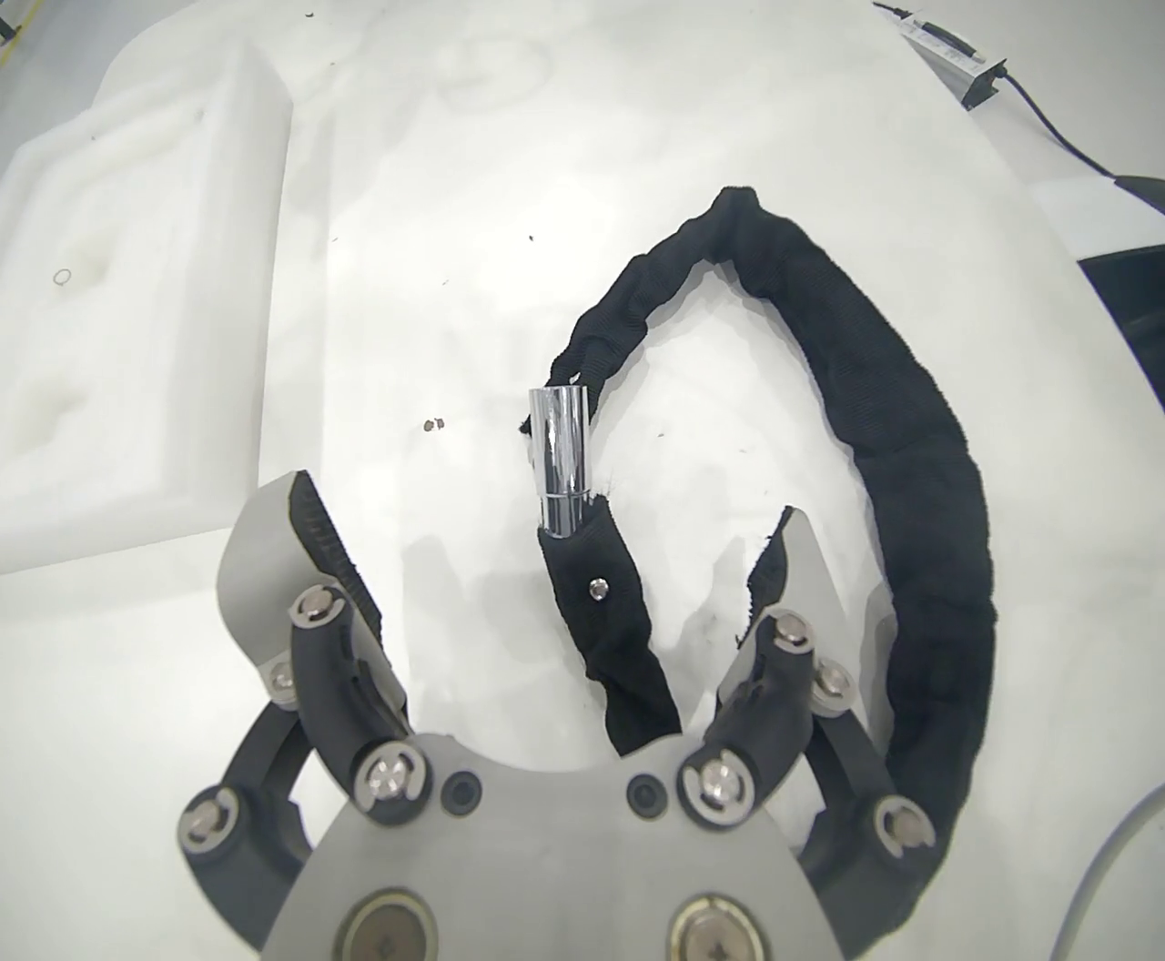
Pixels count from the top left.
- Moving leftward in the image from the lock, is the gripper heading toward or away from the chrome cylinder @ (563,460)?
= toward
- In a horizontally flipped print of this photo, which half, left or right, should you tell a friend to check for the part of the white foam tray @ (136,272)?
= right
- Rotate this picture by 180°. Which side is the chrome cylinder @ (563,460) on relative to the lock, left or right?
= right
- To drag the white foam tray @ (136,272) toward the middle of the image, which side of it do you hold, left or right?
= right
